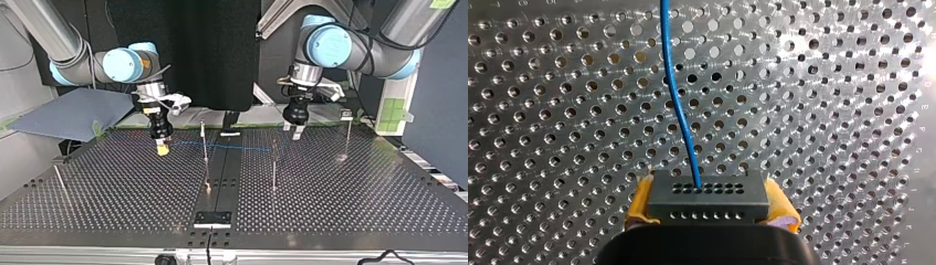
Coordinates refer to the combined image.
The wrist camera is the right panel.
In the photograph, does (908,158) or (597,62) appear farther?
(908,158)

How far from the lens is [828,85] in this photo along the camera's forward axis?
0.281 meters

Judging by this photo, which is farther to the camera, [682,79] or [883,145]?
[883,145]

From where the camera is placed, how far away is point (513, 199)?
0.941ft

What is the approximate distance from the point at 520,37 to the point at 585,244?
183 mm

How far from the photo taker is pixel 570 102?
0.268 m

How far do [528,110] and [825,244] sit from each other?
294 millimetres

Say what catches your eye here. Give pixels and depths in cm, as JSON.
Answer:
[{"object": "tabletop", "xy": [551, 110], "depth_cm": 26.8}]

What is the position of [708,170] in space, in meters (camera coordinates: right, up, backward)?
(0.004, -0.026, -0.295)

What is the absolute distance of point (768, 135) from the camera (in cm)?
28.9

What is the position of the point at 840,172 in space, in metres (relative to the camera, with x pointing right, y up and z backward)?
(0.126, -0.028, -0.305)

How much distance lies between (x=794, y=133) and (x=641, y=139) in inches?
5.20

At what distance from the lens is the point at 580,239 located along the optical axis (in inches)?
11.93

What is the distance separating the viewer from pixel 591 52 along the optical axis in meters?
0.258

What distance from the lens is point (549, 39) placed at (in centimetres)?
25.3

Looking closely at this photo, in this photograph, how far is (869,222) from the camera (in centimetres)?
32.3

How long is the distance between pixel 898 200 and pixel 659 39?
268mm

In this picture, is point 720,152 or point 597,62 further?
point 720,152
